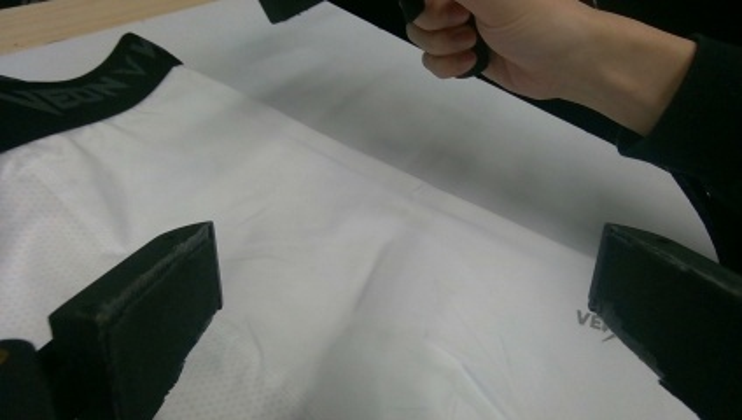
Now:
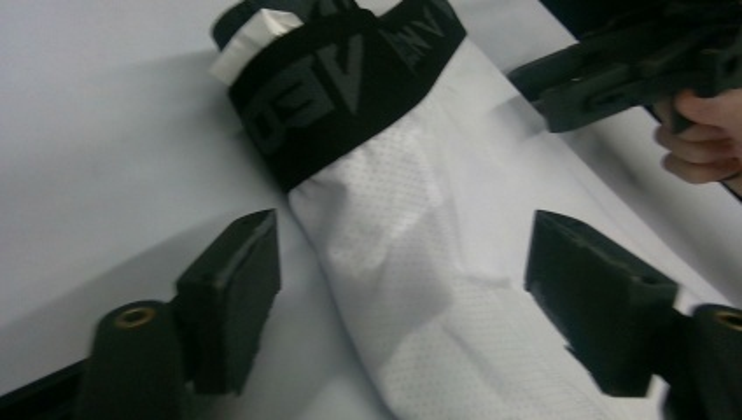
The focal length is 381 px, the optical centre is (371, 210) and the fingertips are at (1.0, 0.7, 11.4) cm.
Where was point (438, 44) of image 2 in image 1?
[138, 82]
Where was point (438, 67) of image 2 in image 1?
[132, 100]
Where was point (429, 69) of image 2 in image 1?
[111, 104]
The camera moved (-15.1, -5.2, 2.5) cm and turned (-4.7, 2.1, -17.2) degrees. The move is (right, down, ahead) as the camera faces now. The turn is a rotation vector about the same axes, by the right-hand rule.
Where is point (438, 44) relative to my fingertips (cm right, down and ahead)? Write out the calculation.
Same point in image 1: (138, 82)
Lens distortion: small
With the camera's turn undone = (138, 82) rotated by (4.7, -2.1, 17.2) degrees = (165, -27)
Parallax in x = 165 - 438 = -273 px
Pixels from centre = 165 - 371 = -206 px
Depth = (focal length · move right - pixels from centre · move ahead) / parallax = (381 · (-15.1) - (-206) · 2.5) / (-273) = (-5753.1 - (-515)) / (-273) = -5238.1 / (-273) = 19.2 cm
Right of the camera = (x - centre x) · depth / focal length = (438 - 371) · 19.2 / 381 = 3.4 cm
Down from the camera = (y - centre y) · depth / focal length = (44 - 210) · 19.2 / 381 = -8.4 cm
Offset = (right, down, depth) - fingertips = (3.4, -8.4, 19.2) - (1.0, 0.7, 11.4) = (2.4, -9.1, 7.8) cm
Between the fingers? no
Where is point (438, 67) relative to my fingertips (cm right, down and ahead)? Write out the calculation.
Same point in image 1: (132, 100)
Lens distortion: small
With the camera's turn undone = (132, 100) rotated by (4.7, -2.1, 17.2) degrees = (154, -10)
Parallax in x = 154 - 438 = -284 px
Pixels from centre = 154 - 371 = -217 px
Depth = (focal length · move right - pixels from centre · move ahead) / parallax = (381 · (-15.1) - (-217) · 2.5) / (-284) = (-5753.1 - (-542.5)) / (-284) = -5210.6 / (-284) = 18.3 cm
Right of the camera = (x - centre x) · depth / focal length = (438 - 371) · 18.3 / 381 = 3.2 cm
Down from the camera = (y - centre y) · depth / focal length = (67 - 210) · 18.3 / 381 = -6.9 cm
Offset = (right, down, depth) - fingertips = (3.2, -6.9, 18.3) - (1.0, 0.7, 11.4) = (2.2, -7.6, 6.9) cm
Between the fingers? no
